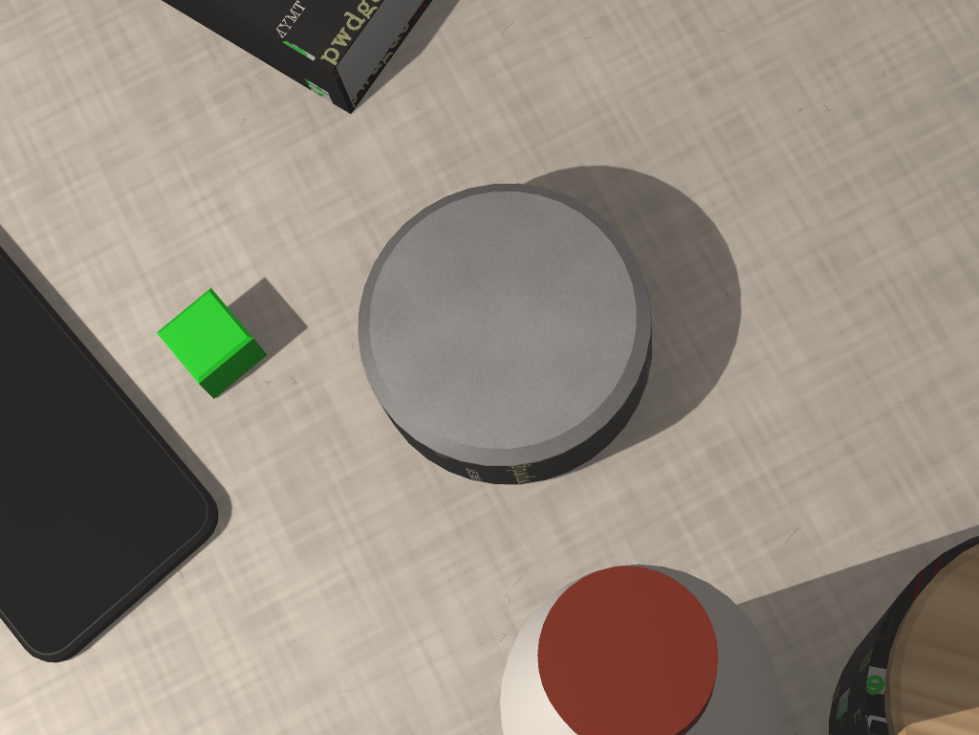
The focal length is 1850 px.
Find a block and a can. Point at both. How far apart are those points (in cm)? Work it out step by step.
Block: pixel (211, 344), depth ≈ 55.2 cm
Can: pixel (507, 333), depth ≈ 52.9 cm
Difference across the image ≈ 8.8 cm
Depth difference = 55.2 − 52.9 = 2.3 cm
Total distance = √(difference across the image² + depth difference²) = √(8.8² + 2.3²) = 9.1 cm
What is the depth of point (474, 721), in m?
0.537
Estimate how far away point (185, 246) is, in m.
0.584
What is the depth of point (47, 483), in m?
0.559
